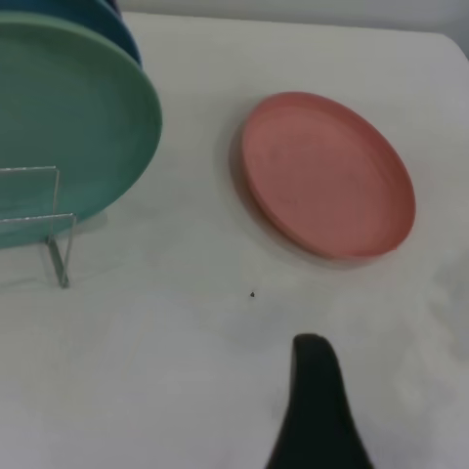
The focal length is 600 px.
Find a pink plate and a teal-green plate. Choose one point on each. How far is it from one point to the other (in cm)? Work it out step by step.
Pink plate: at (327, 178), depth ≈ 61.5 cm
Teal-green plate: at (1, 90), depth ≈ 34.1 cm
Difference across the image ≈ 23.7 cm
Depth difference = 61.5 - 34.1 = 27.4 cm
Distance = √(difference across the image² + depth difference²) = √(23.7² + 27.4²) = 36.2 cm
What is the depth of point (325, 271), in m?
0.557
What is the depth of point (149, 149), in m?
0.417
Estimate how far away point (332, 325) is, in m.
0.529
